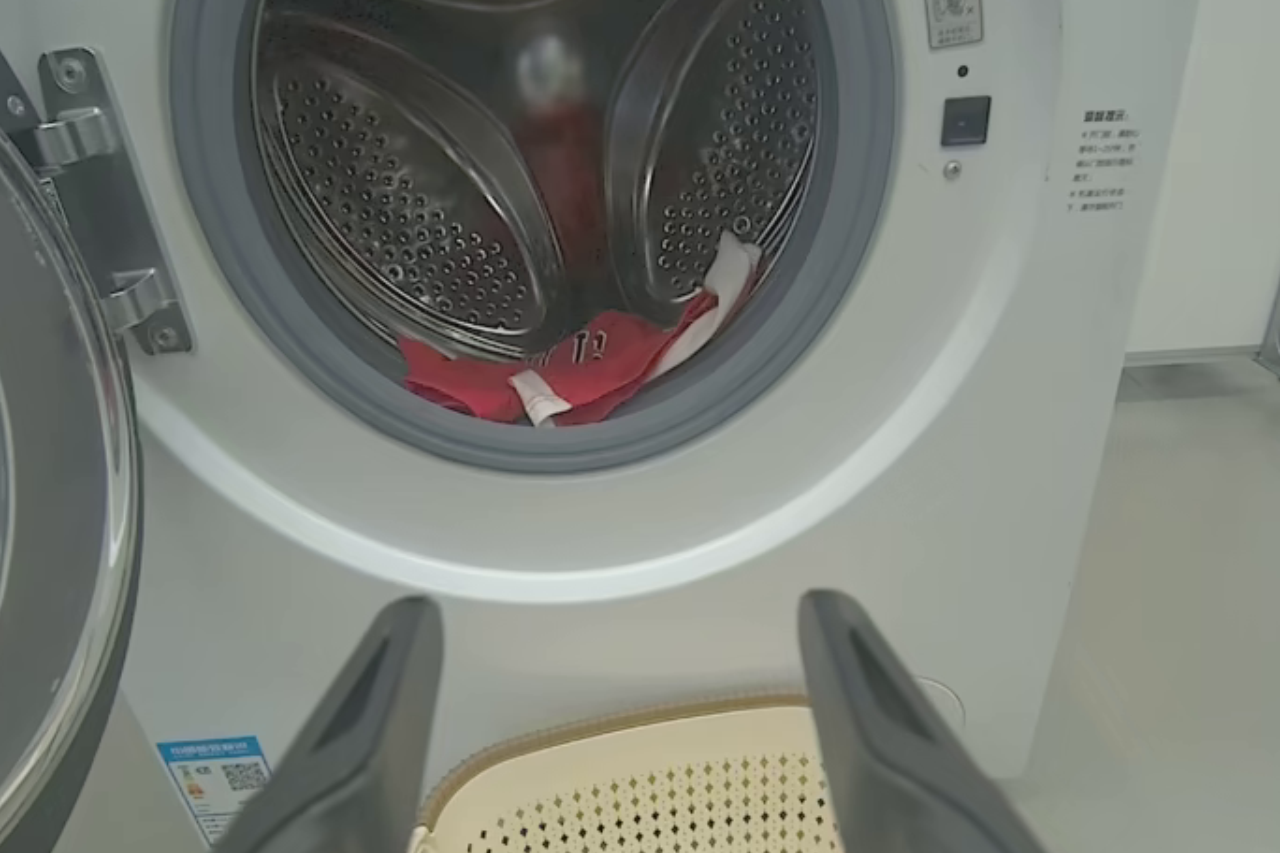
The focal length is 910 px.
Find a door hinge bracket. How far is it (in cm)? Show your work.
Pixel: (73, 143)
Endpoints: (44, 55), (143, 349)
Size in pixels = √((143 - 44)² + (349 - 55)²) = 310 px
Actual size ≈ 12.5 cm
Depth = focal length × actual size / size in pixels = 910 × 12.5 / 310 = 36.7 cm
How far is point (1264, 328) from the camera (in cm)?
104.4
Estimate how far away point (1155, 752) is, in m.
0.666
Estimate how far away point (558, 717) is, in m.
0.510
